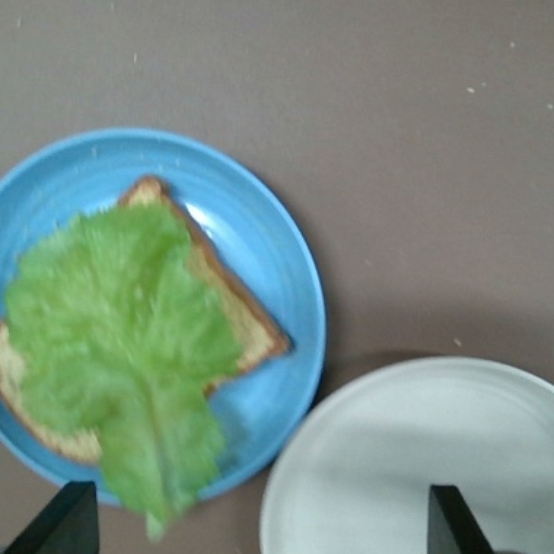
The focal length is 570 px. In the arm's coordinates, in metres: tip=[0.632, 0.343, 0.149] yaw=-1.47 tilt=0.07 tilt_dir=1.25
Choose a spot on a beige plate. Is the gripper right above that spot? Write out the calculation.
Beige plate: pixel (477, 443)
Where the gripper would land: (297, 383)
Gap right in the picture ≈ 0.098 m
Gap up in the picture ≈ -0.038 m
Picture right, in the arm's axes = (cos(yaw), sin(yaw)) = (cos(-1.47), sin(-1.47)) = (0.101, -0.995)
Picture up, in the arm's axes = (-sin(yaw), cos(yaw)) = (0.995, 0.101)
Move = gap right × picture right + gap up × picture up = 0.098 × (0.101, -0.995) + (-0.038) × (0.995, 0.101) = (-0.028, -0.101) m
Goal = tip + move = (0.632, 0.343) + (-0.028, -0.101) = (0.604, 0.242) m
Length of the move = √((-0.028)² + (-0.101)²) = 0.105 m
Lined up (within 0.02 m)? 0.105 ≥ 0.02, so no
